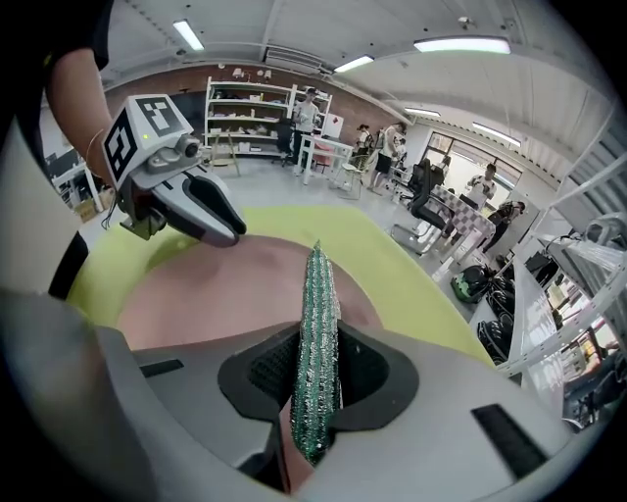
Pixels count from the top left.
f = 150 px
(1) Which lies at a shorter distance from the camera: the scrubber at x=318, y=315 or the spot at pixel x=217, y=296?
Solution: The scrubber at x=318, y=315 is closest.
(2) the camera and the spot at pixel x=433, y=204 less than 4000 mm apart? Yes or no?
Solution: yes
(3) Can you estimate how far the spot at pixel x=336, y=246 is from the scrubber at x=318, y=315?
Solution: Roughly 189 mm in a straight line.
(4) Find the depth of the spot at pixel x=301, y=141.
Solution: 2372 mm, roughly.
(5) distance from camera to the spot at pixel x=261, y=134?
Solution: Its depth is about 3101 mm.
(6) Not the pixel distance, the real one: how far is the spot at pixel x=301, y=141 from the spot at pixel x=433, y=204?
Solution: Straight line: 2442 mm.
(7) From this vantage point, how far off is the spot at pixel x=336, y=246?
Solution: About 263 mm from the camera.
